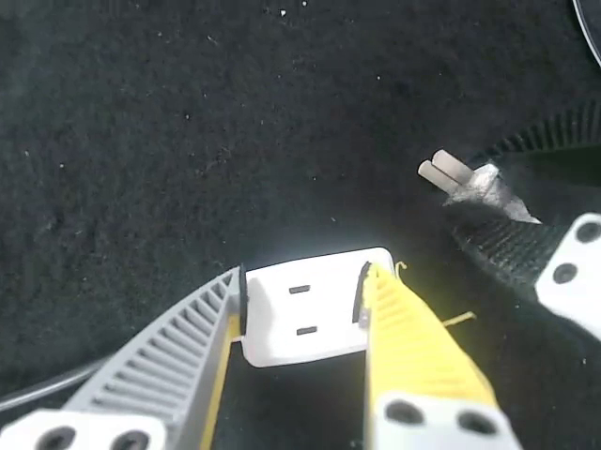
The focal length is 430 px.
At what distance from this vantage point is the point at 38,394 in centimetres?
12.3

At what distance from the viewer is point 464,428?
0.071m

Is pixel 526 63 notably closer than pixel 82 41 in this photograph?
No

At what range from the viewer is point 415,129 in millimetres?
157

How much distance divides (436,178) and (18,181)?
5.36 inches

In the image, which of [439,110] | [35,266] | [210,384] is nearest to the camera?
[210,384]

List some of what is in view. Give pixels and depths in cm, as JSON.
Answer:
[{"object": "white socket", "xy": [306, 319], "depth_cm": 12.3}]

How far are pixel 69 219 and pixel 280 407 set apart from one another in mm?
88

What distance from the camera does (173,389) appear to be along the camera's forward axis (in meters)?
0.081

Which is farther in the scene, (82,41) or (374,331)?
(82,41)

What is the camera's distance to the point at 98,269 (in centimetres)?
13.3

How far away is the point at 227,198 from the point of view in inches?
5.64

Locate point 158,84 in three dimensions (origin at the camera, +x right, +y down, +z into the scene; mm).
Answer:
(-45, -46, 147)

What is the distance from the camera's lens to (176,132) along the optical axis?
14.5 cm

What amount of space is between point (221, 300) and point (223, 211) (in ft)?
0.141

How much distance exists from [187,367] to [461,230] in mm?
96

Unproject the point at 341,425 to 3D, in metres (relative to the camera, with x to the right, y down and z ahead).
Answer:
(0.016, 0.065, 0.135)

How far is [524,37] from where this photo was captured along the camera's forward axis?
17.1 cm
